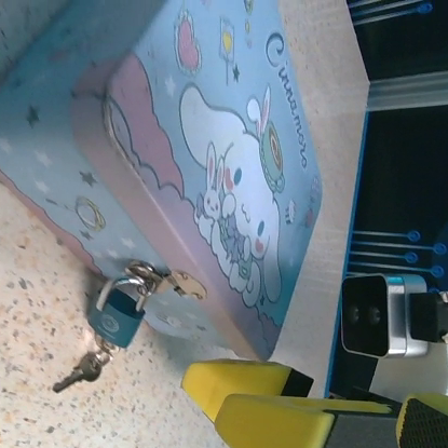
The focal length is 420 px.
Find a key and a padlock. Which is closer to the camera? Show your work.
Key: pixel (87, 371), depth: about 21.9 cm
Padlock: pixel (116, 315), depth: about 19.1 cm
Depths: 19.1 < 21.9
Answer: padlock
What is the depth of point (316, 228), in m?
0.534
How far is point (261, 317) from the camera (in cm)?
21.3
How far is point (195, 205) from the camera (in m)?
0.152
